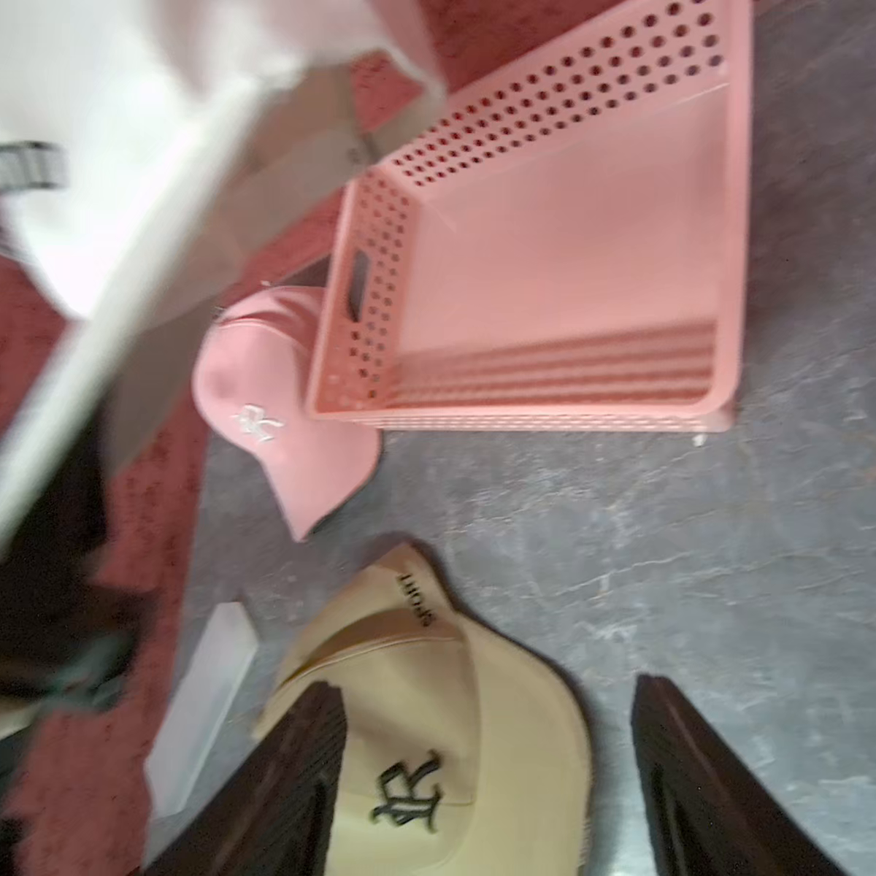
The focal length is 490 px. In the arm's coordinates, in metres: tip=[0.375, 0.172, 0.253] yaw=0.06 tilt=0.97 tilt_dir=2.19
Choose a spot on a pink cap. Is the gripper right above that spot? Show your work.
Pink cap: pixel (277, 410)
Where the gripper would land: (745, 637)
Offset right in the picture ~ -0.371 m
Offset up in the picture ~ 0.179 m
Picture right, in the arm's axes = (cos(yaw), sin(yaw)) = (cos(0.06), sin(0.06)) = (0.998, 0.060)
Picture up, in the arm's axes = (-sin(yaw), cos(yaw)) = (-0.060, 0.998)
Move = offset right * picture right + offset up * picture up = -0.371 * (0.998, 0.060) + 0.179 * (-0.060, 0.998) = (-0.381, 0.156) m
Target = tip + move = (0.375, 0.172) + (-0.381, 0.156) = (-0.006, 0.328) m
Length of the move = sqrt((-0.381)**2 + 0.156**2) = 0.412 m
Lined up (within 0.02 m)? 0.412 >= 0.02, so no
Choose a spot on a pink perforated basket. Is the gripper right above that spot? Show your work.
Pink perforated basket: pixel (368, 304)
Where the gripper would land: (745, 637)
Offset right in the picture ~ -0.277 m
Offset up in the picture ~ 0.266 m
Picture right, in the arm's axes = (cos(yaw), sin(yaw)) = (cos(0.06), sin(0.06)) = (0.998, 0.060)
Picture up, in the arm's axes = (-sin(yaw), cos(yaw)) = (-0.060, 0.998)
Move = offset right * picture right + offset up * picture up = -0.277 * (0.998, 0.060) + 0.266 * (-0.060, 0.998) = (-0.292, 0.249) m
Target = tip + move = (0.375, 0.172) + (-0.292, 0.249) = (0.083, 0.421) m
Length of the move = sqrt((-0.292)**2 + 0.249**2) = 0.384 m
Lined up (within 0.02 m)? 0.384 >= 0.02, so no
